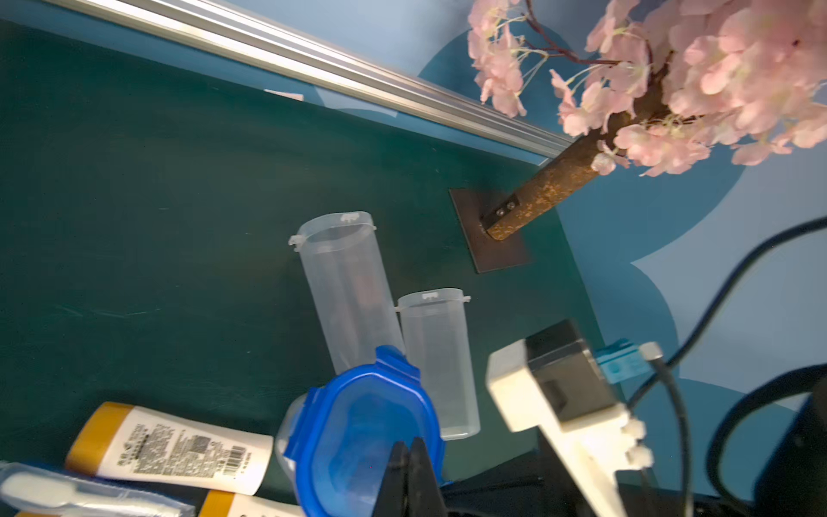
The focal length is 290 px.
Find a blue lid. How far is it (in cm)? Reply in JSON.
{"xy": [371, 410], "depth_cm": 16.6}
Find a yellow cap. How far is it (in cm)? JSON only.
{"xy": [90, 446], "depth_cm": 18.6}
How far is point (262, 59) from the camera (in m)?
0.303
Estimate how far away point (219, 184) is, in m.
0.295
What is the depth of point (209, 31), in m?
0.275
